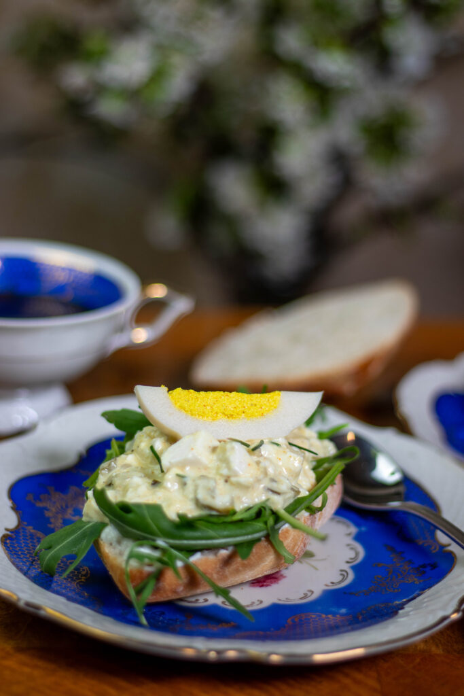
Estimate the camera's range to the golden brown bread crust at (223, 560). Answer: About 31.2cm from the camera.
The white egg white slice at (228, 427) — depth? Answer: 31.8cm, roughly.
From the white egg white slice at (228, 427), how far is the arugula leaf at (171, 563)? Answer: 4.6cm or so.
Is the open-faced sandwich more distant from the camera than 40cm? Answer: no
Estimate the camera's range to the yellow crumbled egg yolk. Answer: It's roughly 32.1cm from the lens.
Can you tell if the spot at (42, 471) is more than 76cm away from the camera? Answer: no
